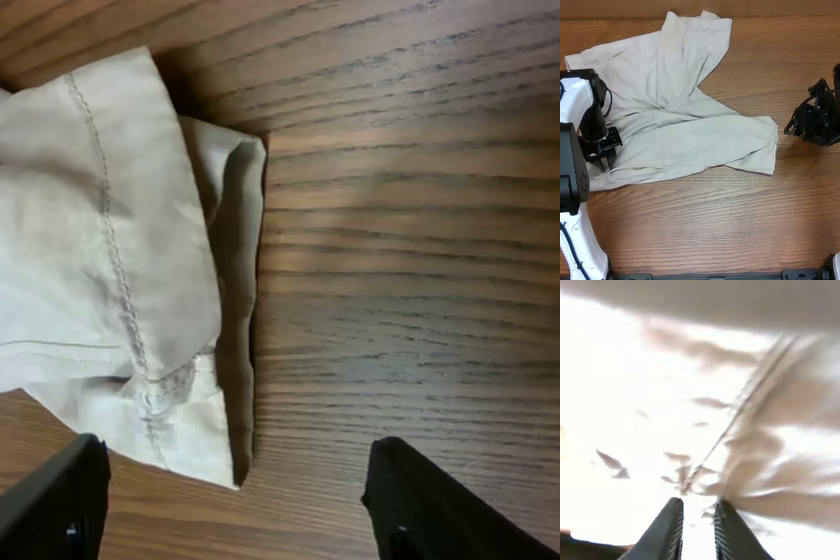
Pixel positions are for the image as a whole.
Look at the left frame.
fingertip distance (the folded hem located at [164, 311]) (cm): 7
